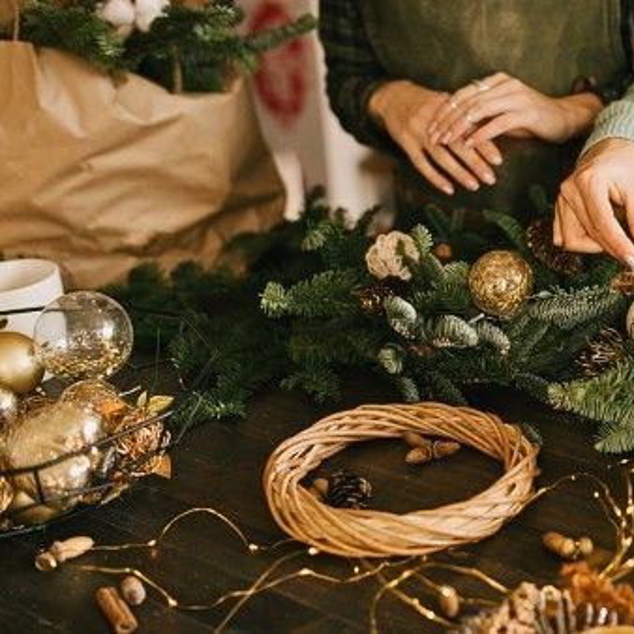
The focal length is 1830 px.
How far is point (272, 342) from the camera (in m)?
1.733
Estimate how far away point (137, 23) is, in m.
1.854
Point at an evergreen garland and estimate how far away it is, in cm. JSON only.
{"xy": [612, 398], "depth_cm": 150.4}
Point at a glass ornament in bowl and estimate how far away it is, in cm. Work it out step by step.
Position in the image: (83, 336)
Edge pixels: (36, 344), (132, 329)
Size in pixels = √((132 − 36)² + (344 − 329)²) = 97 px
True size ≈ 8.2 cm
Distance = focal length × true size ÷ size in pixels = 1830 × 8.2 ÷ 97 = 154.7 cm
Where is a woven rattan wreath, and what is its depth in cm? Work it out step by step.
Position in the image: (387, 524)
Edge pixels: (267, 496), (535, 467)
Size in pixels = √((535 − 267)² + (496 − 467)²) = 270 px
True size ≈ 20.7 cm
Distance = focal length × true size ÷ size in pixels = 1830 × 20.7 ÷ 270 = 140.3 cm
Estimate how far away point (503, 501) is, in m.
1.403
